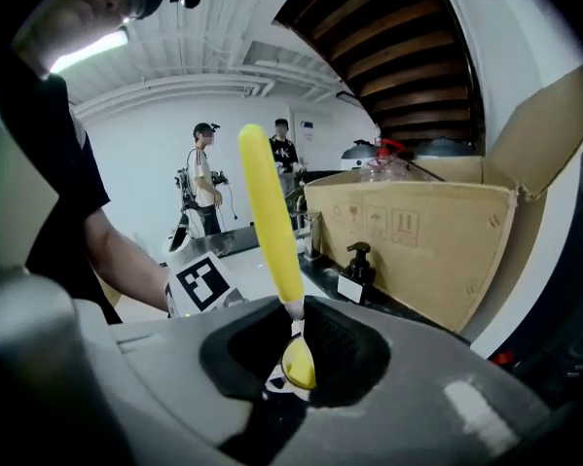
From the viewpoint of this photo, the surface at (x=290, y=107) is 2119 millimetres away.
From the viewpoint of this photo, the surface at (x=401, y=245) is 240 millimetres away.
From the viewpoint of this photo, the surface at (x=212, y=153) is 1955 millimetres away.
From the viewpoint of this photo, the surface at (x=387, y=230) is 256 millimetres away.
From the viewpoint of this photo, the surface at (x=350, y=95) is 1786 millimetres away.
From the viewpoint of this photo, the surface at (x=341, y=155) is 2764 millimetres away.
